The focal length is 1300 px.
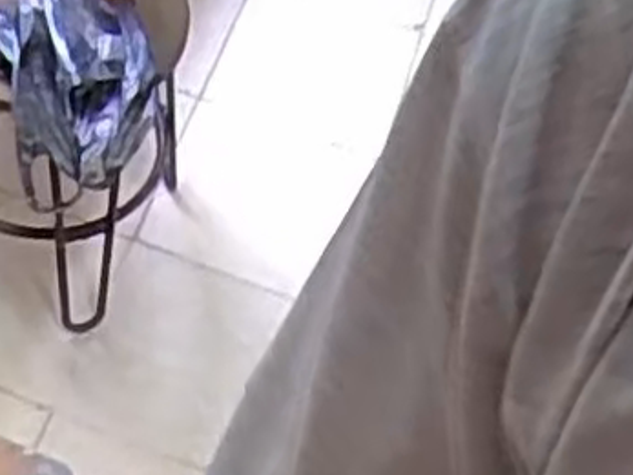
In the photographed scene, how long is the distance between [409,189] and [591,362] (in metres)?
0.072

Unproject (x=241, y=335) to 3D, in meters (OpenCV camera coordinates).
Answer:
(-0.107, 0.138, 1.863)

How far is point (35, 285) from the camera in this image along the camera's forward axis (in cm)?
176.2

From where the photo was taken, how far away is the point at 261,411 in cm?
40.7

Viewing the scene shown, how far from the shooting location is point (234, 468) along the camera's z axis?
420 millimetres

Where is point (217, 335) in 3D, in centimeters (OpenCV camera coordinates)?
(-14.0, 13.9, 186.5)

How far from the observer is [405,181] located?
33.5cm

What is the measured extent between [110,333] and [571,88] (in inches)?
63.02

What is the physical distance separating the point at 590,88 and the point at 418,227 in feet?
0.223

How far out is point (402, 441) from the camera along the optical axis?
35.2cm

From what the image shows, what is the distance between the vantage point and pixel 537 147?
0.951 ft

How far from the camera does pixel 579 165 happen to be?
286 mm

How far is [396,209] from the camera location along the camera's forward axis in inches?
13.30

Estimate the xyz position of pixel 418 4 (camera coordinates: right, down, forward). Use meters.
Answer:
(0.195, -0.448, 2.545)

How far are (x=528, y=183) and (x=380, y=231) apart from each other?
0.060 metres

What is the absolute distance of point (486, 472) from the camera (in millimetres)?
329

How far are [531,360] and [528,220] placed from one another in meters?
0.032

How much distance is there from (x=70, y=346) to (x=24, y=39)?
1.633ft
